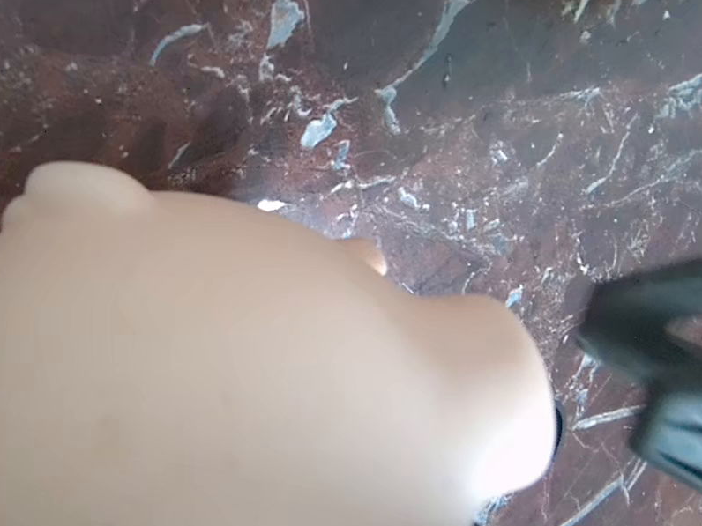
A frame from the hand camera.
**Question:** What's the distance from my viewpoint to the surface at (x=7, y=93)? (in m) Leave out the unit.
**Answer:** 0.118

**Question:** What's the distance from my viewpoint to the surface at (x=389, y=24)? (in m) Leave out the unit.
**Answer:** 0.184

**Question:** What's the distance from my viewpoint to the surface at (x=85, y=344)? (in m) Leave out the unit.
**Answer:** 0.070

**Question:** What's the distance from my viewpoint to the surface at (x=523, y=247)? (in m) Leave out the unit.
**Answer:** 0.254

